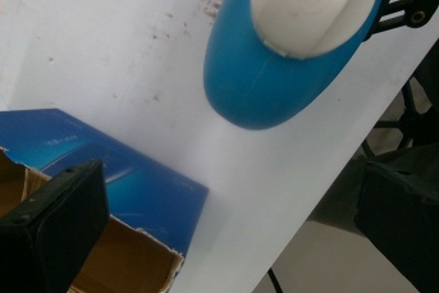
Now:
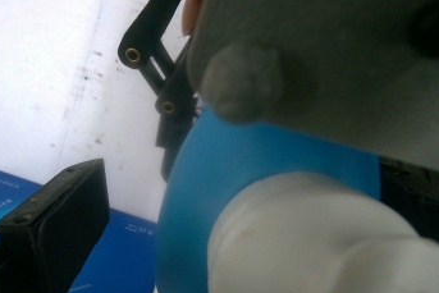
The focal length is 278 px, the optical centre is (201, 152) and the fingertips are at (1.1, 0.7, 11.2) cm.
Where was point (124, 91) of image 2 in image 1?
[187, 54]
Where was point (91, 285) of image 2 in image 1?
[142, 215]
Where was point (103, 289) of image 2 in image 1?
[152, 218]
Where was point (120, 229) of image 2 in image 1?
[166, 181]
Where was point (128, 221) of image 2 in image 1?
[173, 176]
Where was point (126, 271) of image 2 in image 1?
[171, 212]
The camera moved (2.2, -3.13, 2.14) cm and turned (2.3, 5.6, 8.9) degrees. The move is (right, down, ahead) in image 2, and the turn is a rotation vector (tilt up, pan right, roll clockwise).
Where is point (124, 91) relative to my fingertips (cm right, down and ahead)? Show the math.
Match in image 1: (187, 54)
Lens distortion: small
Corrected for the turn = (187, 54) rotated by (-2.3, -5.6, -8.9) degrees = (146, 71)
Disparity in x = 146 − 124 = 22 px
Pixels from centre = 146 − 201 = -55 px
Depth = (focal length × move right − pixels from centre × move ahead) / disparity = (278 × 2.2 − (-55) × 2.14) / 22 = (611.6 − (-117.7)) / 22 = 729.3 / 22 = 33.1 cm
Right of the camera = (x − centre x) × depth / focal length = (124 − 201) × 33.1 / 278 = -9.2 cm
Down from the camera = (y − centre y) × depth / focal length = (91 − 152) × 33.1 / 278 = -7.3 cm
From the fingertips = (right, down, depth) − fingertips = (-9.2, -7.3, 33.1) − (1.1, 0.7, 11.2) = (-10.3, -8.0, 21.9) cm
Between the fingers? no
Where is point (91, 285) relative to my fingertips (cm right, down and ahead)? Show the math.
Match in image 1: (142, 215)
Lens distortion: small
Corrected for the turn = (142, 215) rotated by (-2.3, -5.6, -8.9) degrees = (124, 239)
Disparity in y = 239 − 285 = -46 px
Pixels from centre = 239 − 152 = 87 px
Depth = (focal length × move down − pixels from centre × move ahead) / disparity = (278 × (-3.13) − 87 × 2.14) / (-46) = (-870.14 − 186.18) / (-46) = -1056.32 / (-46) = 23.0 cm
Right of the camera ≈ -9.1 cm
Down from the camera ≈ 11.2 cm
From the fingertips = (right, down, depth) − fingertips = (-9.1, 11.2, 23.0) − (1.1, 0.7, 11.2) = (-10.2, 10.5, 11.8) cm
Between the fingers? no
